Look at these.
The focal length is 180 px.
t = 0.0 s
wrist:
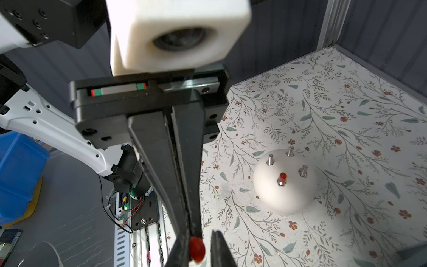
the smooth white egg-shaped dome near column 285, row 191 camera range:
0.33 m
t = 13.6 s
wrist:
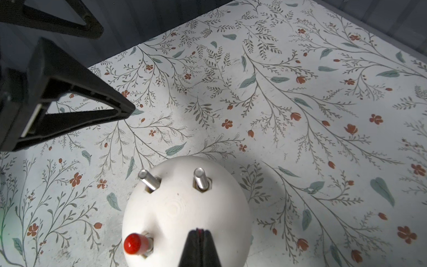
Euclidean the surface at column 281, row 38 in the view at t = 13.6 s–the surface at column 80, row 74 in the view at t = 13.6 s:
0.39 m
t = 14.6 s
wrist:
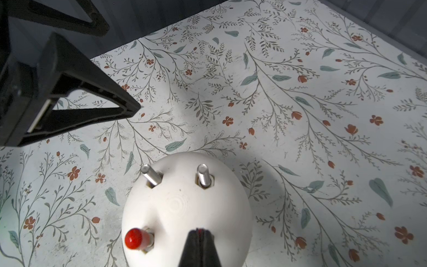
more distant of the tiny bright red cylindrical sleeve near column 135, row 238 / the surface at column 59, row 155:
the surface at column 59, row 155
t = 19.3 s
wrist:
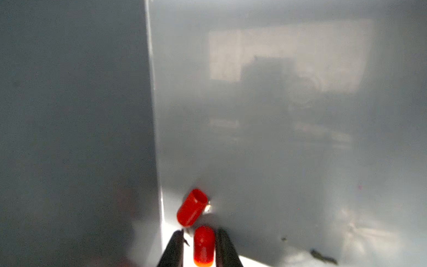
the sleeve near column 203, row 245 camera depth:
0.09 m
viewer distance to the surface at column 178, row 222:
0.10 m
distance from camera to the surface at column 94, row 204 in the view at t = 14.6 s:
0.24 m
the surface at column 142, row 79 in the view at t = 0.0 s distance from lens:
0.10 m
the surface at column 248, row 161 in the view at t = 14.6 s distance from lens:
0.27 m
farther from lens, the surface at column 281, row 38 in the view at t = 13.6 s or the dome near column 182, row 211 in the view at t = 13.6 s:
the surface at column 281, row 38 in the view at t = 13.6 s
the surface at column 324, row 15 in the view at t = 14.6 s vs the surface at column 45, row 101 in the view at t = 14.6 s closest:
the surface at column 45, row 101 in the view at t = 14.6 s
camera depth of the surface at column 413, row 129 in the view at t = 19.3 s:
0.07 m
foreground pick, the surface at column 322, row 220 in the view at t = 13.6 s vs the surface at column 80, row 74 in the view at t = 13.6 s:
the surface at column 80, row 74 in the view at t = 13.6 s
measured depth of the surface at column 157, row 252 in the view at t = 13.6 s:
0.12 m
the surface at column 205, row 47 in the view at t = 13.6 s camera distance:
0.39 m
